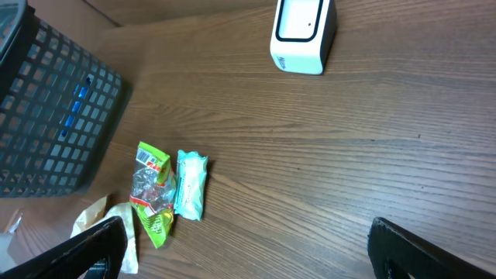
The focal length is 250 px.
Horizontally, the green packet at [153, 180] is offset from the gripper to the left.
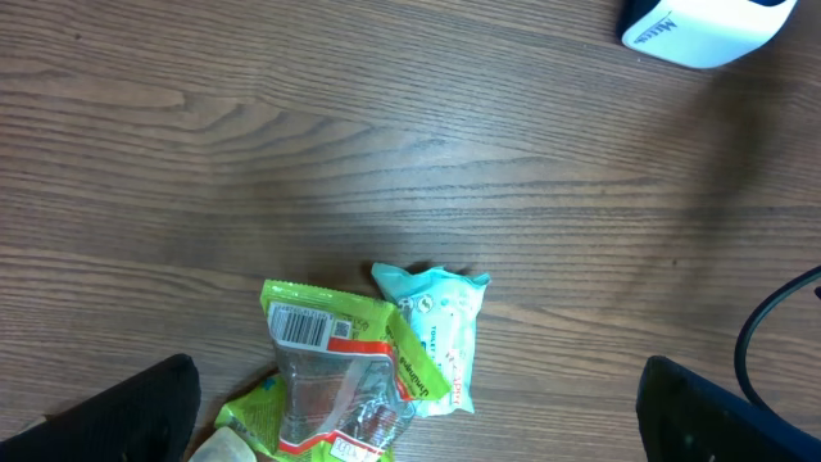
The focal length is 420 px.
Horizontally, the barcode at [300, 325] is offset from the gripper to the left.
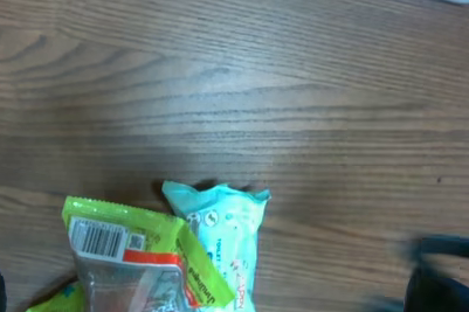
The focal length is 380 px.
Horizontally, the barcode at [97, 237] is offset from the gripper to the left.
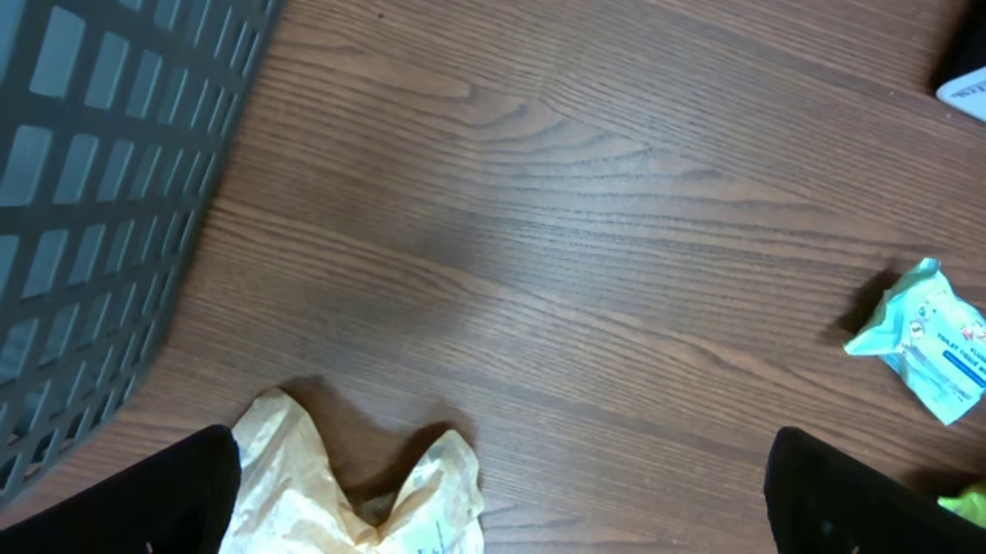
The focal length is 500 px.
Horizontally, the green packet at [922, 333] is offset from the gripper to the right.
